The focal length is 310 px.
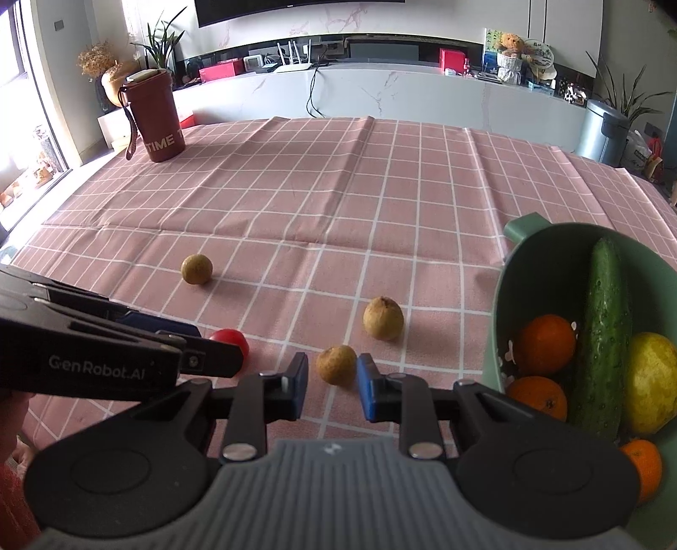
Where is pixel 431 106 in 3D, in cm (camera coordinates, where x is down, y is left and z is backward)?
(-90.8, -49.6, -137.4)

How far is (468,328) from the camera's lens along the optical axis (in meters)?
0.203

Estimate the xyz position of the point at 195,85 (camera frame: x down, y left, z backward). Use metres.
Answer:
(-1.246, 0.863, -1.555)

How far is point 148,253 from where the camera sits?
288 mm

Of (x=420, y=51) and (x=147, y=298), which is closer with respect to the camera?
(x=147, y=298)

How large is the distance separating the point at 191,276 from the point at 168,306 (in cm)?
3.4

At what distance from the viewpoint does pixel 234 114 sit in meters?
1.608

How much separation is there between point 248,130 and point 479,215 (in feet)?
1.346

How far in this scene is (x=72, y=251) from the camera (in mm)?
312

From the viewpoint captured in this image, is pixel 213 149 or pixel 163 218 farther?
pixel 213 149

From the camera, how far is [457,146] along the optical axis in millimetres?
402

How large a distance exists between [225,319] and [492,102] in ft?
5.454

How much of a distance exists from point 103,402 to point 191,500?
8.25 inches

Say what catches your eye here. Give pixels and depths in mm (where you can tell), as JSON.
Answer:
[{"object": "lemon", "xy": [652, 381]}, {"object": "cucumber", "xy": [605, 334]}, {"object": "green bowl", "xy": [504, 292], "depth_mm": 131}]

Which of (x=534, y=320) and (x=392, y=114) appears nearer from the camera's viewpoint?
(x=534, y=320)

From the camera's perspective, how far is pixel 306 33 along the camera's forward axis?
1390mm

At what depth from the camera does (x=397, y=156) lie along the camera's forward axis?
0.382m

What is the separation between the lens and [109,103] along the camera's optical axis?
65.42 inches
